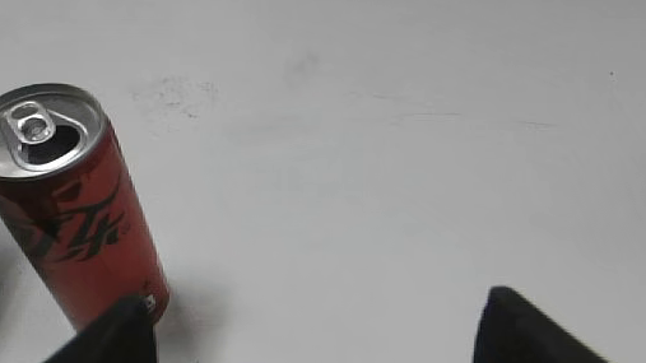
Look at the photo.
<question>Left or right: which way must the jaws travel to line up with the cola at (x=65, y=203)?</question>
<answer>Left.</answer>
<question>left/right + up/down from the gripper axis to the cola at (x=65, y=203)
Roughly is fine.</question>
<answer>Left by 9 cm / down by 2 cm.</answer>
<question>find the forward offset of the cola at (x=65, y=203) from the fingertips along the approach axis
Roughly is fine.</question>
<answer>12 cm.</answer>
